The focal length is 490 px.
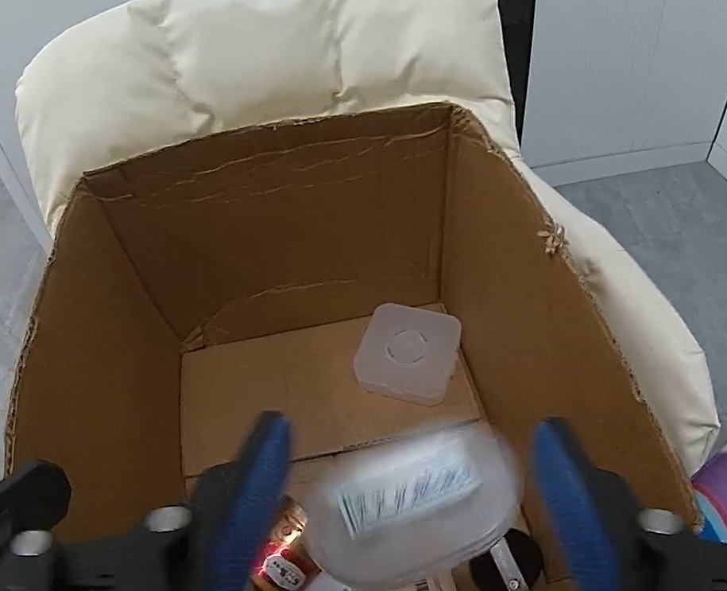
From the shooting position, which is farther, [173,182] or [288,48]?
[288,48]

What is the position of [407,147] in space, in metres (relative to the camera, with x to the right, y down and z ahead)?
(0.031, -0.106, 0.340)

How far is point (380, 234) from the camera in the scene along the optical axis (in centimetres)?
40.3

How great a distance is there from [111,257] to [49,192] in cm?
15.2

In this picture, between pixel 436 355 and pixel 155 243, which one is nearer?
pixel 155 243

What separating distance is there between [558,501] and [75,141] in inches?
18.57

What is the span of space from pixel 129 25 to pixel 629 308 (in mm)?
516

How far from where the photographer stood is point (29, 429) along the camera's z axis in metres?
0.192

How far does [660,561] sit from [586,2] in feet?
3.647

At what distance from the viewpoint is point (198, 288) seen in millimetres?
413

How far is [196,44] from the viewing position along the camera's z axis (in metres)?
0.420

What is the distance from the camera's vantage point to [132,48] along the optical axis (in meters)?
0.398

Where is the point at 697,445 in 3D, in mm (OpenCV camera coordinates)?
(236, 109, 278)

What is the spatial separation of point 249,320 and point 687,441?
1.257ft

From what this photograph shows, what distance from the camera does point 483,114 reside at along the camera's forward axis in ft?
1.502

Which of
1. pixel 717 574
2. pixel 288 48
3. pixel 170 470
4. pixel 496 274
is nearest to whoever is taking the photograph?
pixel 717 574

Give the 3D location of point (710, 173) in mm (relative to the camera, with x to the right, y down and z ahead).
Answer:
(1084, -391, 1228)

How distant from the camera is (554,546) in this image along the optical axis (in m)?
0.282

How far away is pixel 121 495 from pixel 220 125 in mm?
359

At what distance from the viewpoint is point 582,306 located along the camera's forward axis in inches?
8.16

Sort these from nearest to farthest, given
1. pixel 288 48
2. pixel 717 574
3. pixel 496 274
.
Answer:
pixel 717 574 → pixel 496 274 → pixel 288 48

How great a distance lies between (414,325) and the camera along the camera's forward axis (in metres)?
0.422

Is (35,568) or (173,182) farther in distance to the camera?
(173,182)
